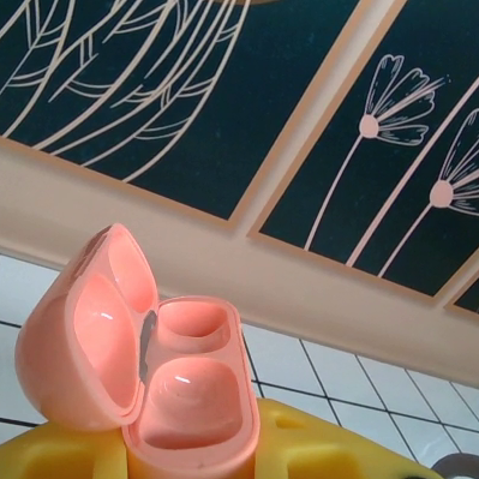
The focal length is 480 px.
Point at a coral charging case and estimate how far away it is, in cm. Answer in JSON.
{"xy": [171, 382], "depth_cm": 8.4}
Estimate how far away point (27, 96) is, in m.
0.454
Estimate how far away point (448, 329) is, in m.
0.733
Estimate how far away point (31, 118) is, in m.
0.466
